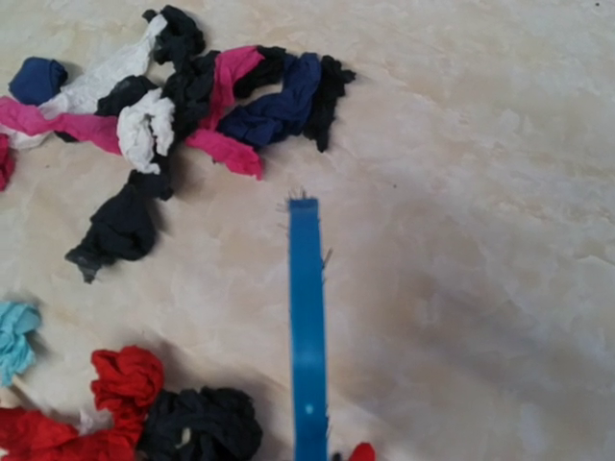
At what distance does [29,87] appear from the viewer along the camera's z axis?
29.7 centimetres

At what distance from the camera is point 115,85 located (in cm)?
29.2

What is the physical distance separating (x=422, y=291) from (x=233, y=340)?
0.101 metres

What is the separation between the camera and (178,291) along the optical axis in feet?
0.841

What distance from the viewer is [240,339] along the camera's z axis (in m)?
0.245

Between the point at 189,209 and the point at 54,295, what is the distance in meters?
0.092

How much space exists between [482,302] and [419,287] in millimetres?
35

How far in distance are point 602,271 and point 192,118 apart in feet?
0.805

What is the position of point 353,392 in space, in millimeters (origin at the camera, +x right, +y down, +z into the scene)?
(25, 79, 233)

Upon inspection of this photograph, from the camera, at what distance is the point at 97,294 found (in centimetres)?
25.7

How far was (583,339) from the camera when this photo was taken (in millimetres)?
238

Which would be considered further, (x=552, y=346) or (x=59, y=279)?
(x=59, y=279)

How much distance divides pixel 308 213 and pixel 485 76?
0.242 m

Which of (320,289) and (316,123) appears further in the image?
(316,123)

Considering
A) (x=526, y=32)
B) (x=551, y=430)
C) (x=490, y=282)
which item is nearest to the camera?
(x=551, y=430)

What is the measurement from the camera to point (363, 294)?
0.830ft

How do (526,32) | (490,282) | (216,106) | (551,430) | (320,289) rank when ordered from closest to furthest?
(320,289) → (551,430) → (490,282) → (216,106) → (526,32)

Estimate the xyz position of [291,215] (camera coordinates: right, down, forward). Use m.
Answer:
(-0.003, -0.004, 0.127)

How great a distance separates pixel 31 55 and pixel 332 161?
251mm

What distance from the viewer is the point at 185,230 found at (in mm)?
271

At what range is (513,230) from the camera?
26.5 cm

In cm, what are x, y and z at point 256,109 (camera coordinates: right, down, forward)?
(-2.8, -7.3, 28.9)
